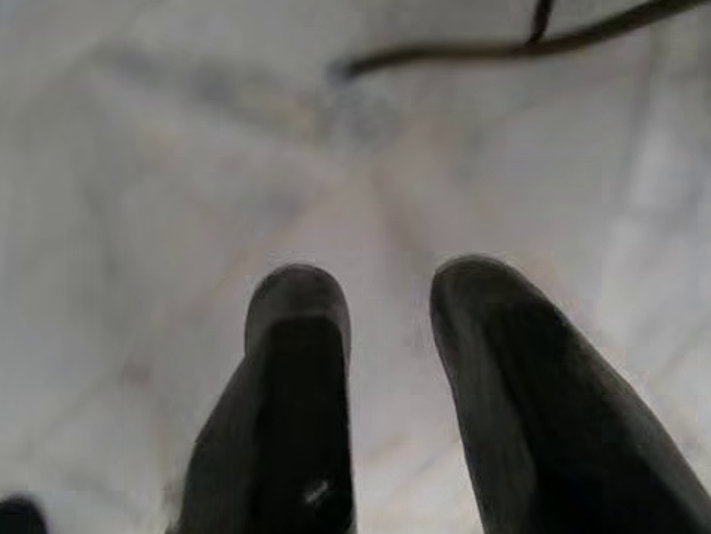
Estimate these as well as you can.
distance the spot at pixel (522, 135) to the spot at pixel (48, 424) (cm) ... 66.6
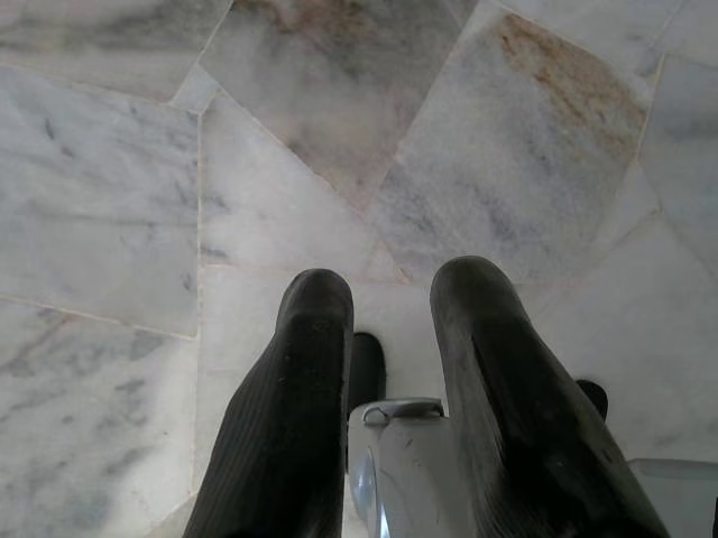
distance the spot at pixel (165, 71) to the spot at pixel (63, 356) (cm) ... 42.7
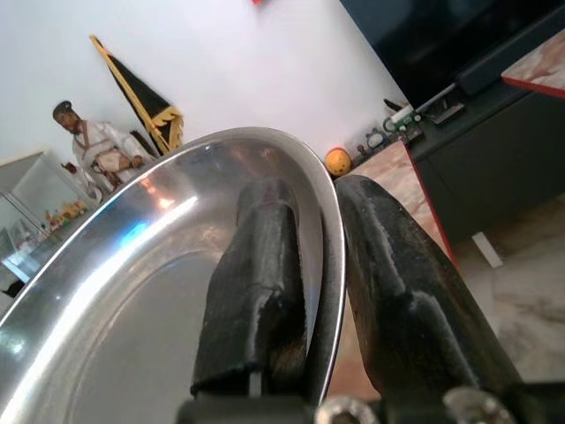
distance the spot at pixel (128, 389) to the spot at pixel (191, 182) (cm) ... 10.3
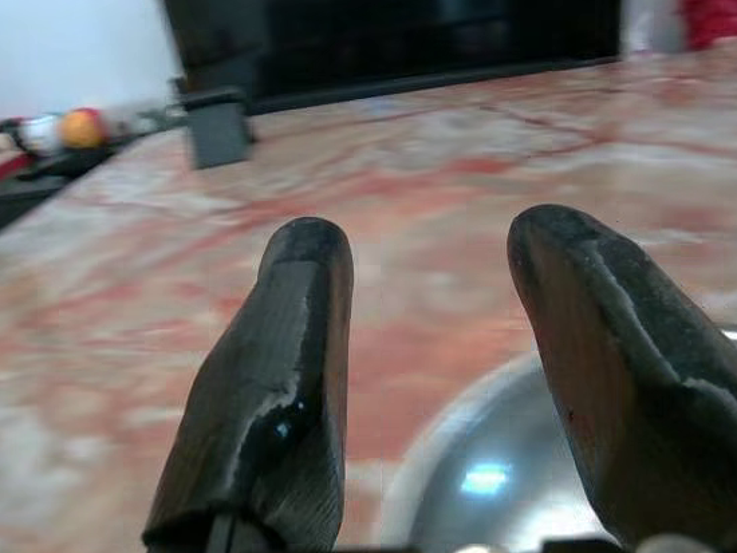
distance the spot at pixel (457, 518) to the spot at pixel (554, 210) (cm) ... 9.9
